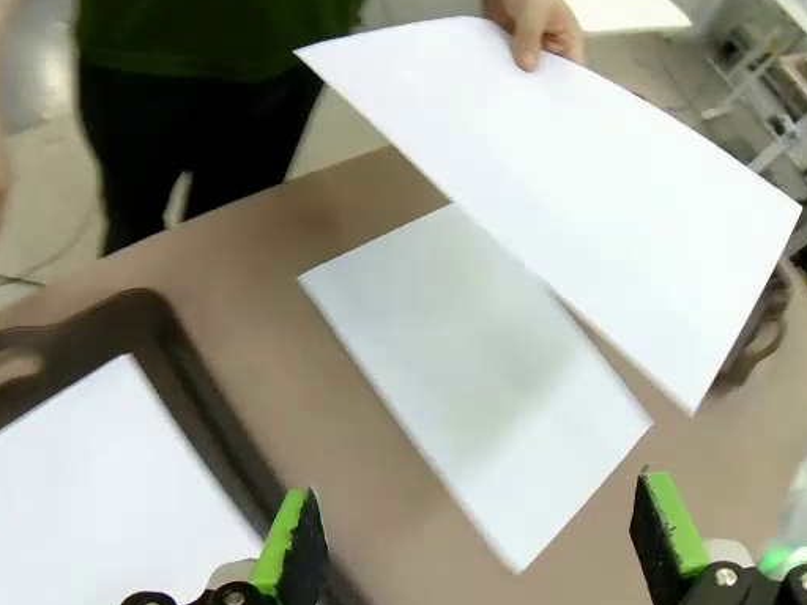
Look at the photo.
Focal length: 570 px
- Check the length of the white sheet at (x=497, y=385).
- around 29.2 cm
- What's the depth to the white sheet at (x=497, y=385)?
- around 48.2 cm
